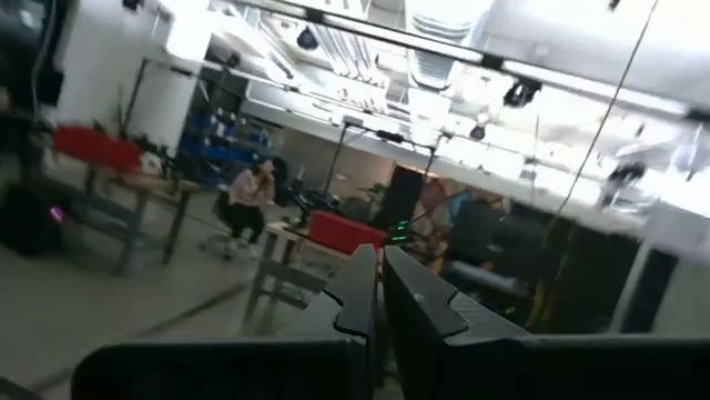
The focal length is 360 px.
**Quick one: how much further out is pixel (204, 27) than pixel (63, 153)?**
1.43 m

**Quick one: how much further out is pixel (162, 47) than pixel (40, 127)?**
0.72 m

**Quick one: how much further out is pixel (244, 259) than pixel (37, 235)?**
1.72 m

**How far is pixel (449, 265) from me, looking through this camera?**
3.04 m

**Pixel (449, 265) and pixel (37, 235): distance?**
3.57 m

